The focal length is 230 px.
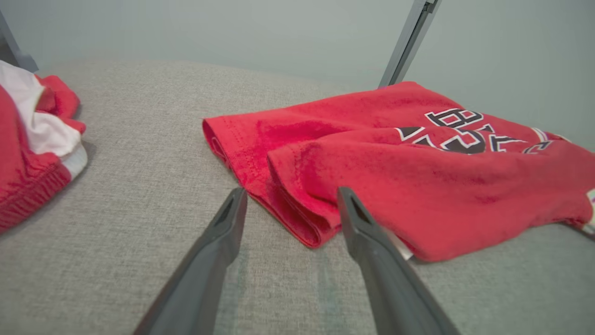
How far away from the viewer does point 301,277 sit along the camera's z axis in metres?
0.126

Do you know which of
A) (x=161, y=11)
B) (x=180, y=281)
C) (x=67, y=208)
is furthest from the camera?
(x=161, y=11)

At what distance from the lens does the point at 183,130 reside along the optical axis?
0.195 m

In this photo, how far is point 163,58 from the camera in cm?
56.9

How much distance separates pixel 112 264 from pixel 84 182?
6.7cm

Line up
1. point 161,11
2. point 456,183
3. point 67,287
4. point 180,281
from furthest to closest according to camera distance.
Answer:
point 161,11 > point 456,183 > point 67,287 > point 180,281

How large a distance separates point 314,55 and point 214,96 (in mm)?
431

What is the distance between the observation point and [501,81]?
657 mm

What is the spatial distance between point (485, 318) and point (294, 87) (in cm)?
30.0

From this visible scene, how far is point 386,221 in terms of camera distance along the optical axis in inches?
5.57

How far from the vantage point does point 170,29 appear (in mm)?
526

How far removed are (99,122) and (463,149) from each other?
32.0cm

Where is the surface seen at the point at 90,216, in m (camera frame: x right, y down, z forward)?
(-0.122, 0.022, 0.129)

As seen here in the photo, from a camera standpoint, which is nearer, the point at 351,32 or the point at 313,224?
the point at 313,224

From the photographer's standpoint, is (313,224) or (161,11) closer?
(313,224)

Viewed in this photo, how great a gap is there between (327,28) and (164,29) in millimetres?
391

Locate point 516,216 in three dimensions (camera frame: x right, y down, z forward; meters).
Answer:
(0.175, 0.030, 0.174)

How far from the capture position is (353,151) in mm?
150

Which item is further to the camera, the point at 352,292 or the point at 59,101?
the point at 59,101

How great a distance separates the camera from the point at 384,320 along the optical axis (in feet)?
0.200

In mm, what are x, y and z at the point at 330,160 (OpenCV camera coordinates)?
(21, -11, 143)

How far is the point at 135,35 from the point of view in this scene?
0.528 metres

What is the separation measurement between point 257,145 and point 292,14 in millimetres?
502
